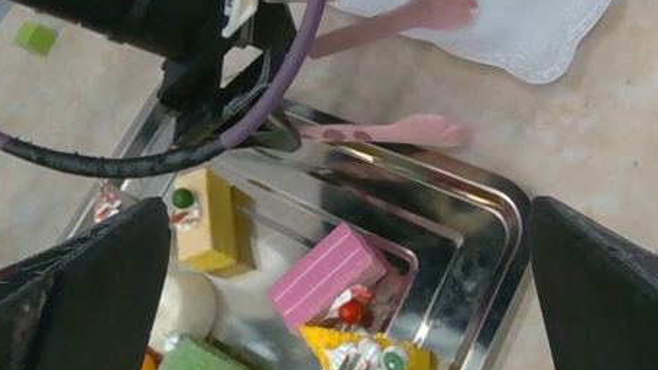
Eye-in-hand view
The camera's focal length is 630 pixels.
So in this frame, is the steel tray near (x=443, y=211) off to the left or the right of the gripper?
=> right
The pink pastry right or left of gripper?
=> left
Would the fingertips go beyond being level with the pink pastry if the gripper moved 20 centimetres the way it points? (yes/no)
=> yes
